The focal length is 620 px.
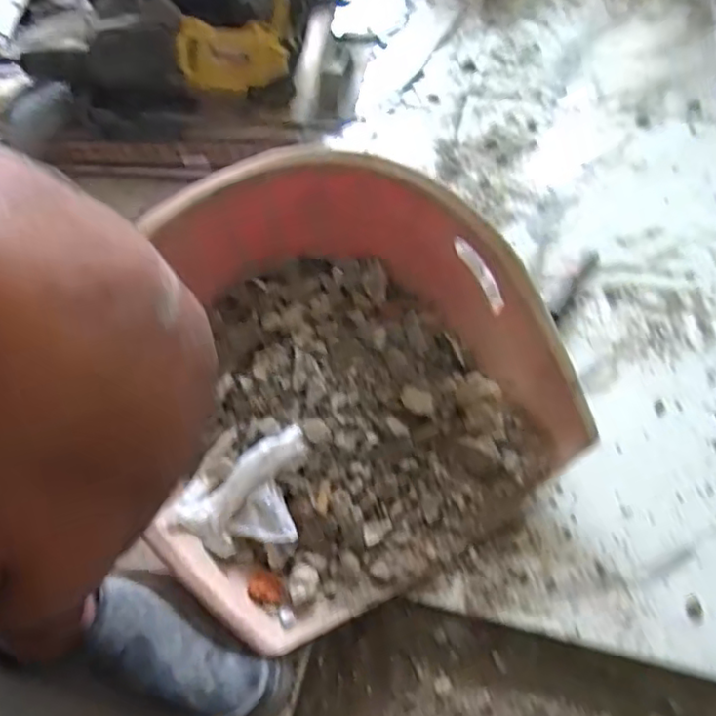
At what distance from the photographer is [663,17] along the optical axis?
1.165 meters

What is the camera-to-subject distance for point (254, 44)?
0.834m

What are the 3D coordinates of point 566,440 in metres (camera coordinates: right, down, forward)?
(0.194, 0.077, 0.582)

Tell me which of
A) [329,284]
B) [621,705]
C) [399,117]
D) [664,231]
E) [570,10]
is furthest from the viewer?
[570,10]

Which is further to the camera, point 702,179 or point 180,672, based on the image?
point 702,179

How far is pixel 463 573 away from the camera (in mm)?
567

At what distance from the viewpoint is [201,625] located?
0.508 meters

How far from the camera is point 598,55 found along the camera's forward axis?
1.092m

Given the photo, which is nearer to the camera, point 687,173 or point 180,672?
point 180,672

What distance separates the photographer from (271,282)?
0.696 meters

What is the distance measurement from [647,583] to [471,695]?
18.3 centimetres

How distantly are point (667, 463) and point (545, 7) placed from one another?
0.979 m

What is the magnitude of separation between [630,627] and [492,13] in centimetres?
111.8

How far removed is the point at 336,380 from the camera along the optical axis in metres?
0.609

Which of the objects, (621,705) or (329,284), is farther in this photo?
(329,284)

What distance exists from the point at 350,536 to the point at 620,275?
480 mm

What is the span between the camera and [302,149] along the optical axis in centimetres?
63.7

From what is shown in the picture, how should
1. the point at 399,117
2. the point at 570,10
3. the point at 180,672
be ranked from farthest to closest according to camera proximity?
the point at 570,10
the point at 399,117
the point at 180,672

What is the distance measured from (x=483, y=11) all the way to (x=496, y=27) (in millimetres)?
76

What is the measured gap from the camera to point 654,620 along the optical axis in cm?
53.5

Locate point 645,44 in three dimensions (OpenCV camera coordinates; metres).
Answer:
(0.506, -0.552, 1.098)

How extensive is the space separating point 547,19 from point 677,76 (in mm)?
281

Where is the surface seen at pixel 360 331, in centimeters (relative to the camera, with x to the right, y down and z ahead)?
(0.2, -2.7, 63.4)
